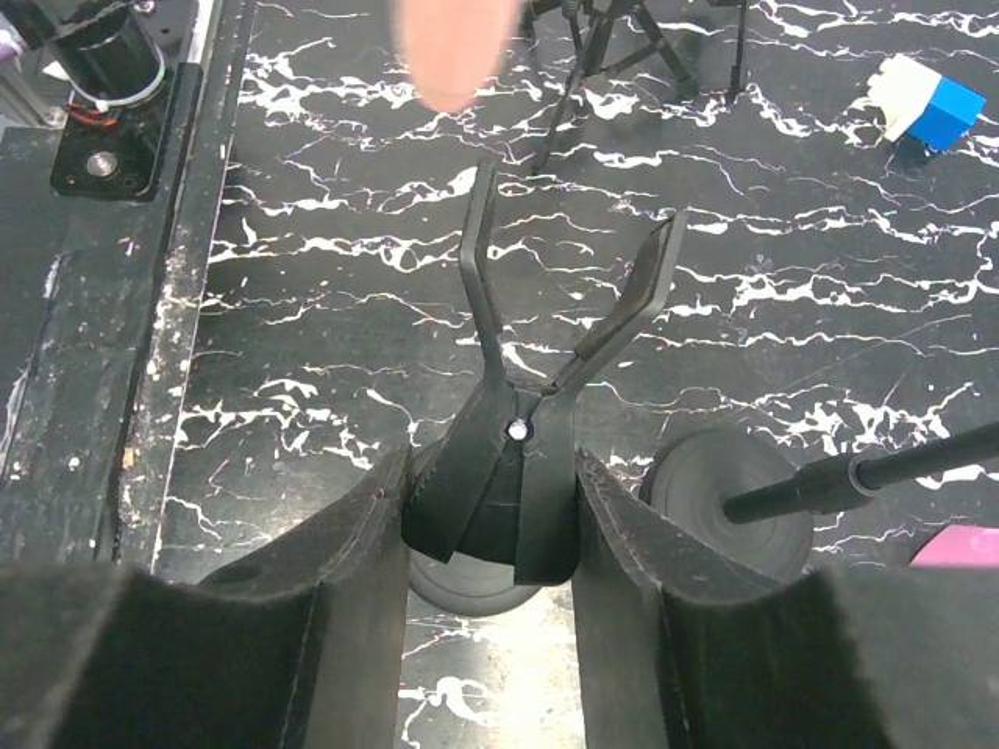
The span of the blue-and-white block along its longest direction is eight centimetres.
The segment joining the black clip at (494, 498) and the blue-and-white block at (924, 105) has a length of fifty-four centimetres.
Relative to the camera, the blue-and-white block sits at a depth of forty-seven centimetres.
